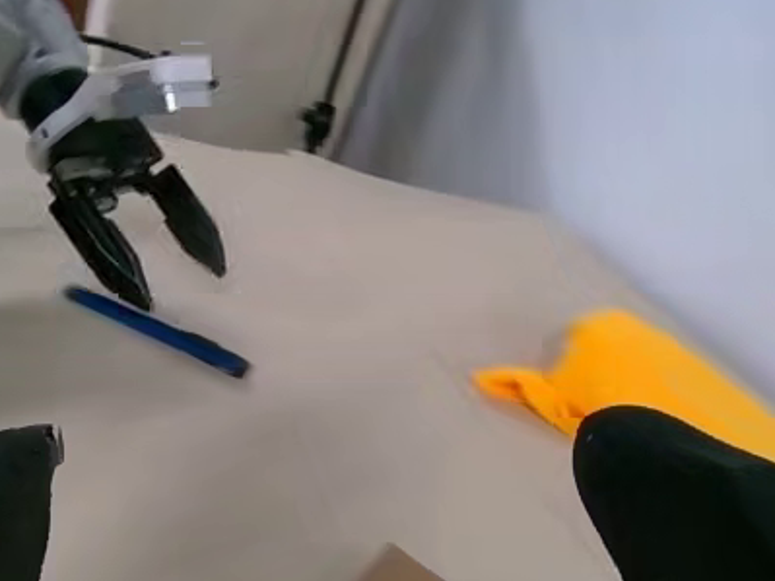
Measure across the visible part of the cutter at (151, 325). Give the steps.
Real span ≈ 12.7 cm
Opposite edges: (68, 287), (248, 370)
Apparent span = sqrt((248 - 68)^2 + (370 - 287)^2) = 198 px
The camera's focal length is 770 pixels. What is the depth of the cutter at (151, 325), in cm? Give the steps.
Depth = focal length * real span / apparent span = 770 * 12.7 / 198 = 49.4 cm
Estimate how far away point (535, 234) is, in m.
0.935
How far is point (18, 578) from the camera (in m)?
0.087
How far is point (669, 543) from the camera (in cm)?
8.1
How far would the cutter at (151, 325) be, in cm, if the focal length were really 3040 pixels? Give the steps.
Depth = focal length * real span / apparent span = 3040 * 12.7 / 198 = 195.0 cm
